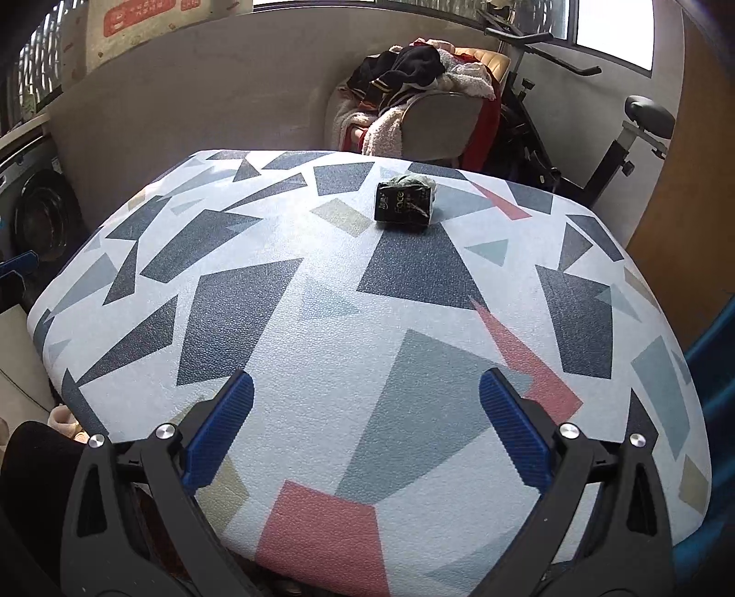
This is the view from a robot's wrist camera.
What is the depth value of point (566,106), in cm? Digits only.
81.0
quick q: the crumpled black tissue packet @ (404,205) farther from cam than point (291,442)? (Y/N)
Y
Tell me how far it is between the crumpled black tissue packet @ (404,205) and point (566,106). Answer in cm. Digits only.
122.1
